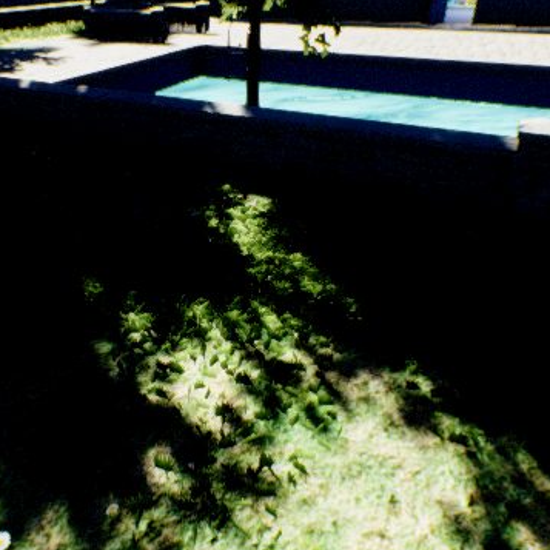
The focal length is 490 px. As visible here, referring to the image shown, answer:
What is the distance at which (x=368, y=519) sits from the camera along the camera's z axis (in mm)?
2560

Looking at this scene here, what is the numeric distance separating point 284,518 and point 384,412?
0.95m

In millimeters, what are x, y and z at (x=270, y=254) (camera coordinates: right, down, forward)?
(-73, -194, 4521)

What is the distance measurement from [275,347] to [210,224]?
1.91 m

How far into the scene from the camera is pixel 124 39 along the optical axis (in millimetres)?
17206

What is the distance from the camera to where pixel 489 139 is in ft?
16.8

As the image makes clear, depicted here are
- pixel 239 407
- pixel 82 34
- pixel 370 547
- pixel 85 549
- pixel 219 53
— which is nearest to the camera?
pixel 85 549

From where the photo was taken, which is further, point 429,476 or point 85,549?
point 429,476

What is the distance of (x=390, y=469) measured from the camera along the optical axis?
2.82 metres

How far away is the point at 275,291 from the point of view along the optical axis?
4.04 meters

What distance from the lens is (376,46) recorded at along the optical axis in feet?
53.0

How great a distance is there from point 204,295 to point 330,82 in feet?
42.7

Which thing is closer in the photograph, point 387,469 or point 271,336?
point 387,469

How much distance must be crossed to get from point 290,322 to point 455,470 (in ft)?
4.54

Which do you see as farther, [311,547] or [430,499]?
[430,499]

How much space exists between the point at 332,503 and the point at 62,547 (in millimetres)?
1316

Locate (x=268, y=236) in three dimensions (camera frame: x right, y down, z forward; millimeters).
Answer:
(-92, -385, 4806)

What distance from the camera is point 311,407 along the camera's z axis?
3060mm

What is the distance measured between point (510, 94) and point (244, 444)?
13924mm

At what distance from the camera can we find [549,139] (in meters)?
4.82

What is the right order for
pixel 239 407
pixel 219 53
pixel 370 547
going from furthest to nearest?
pixel 219 53
pixel 239 407
pixel 370 547

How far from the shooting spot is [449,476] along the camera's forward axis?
111 inches

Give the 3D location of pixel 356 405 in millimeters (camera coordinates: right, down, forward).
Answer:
(468, 787, 3167)
